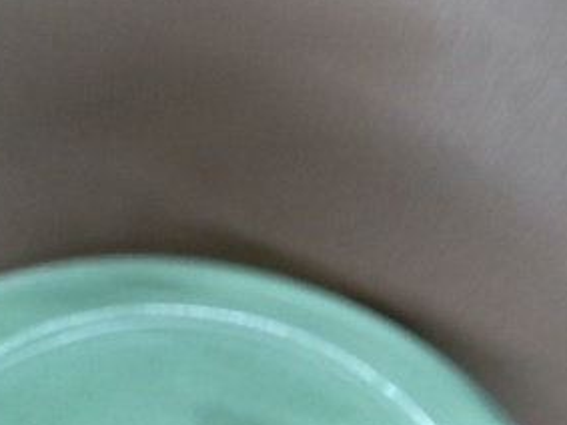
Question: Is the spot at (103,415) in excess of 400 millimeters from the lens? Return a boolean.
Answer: False

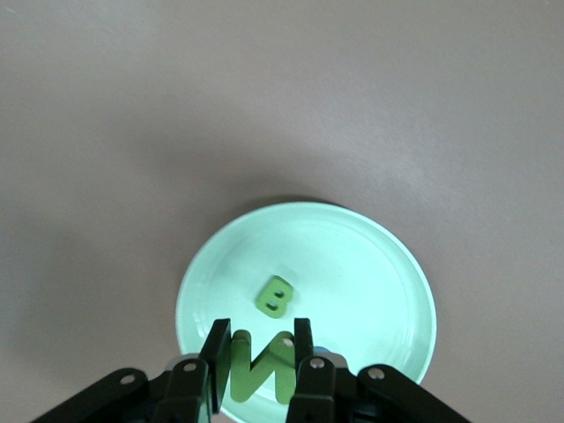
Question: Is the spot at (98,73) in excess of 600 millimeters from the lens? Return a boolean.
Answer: False

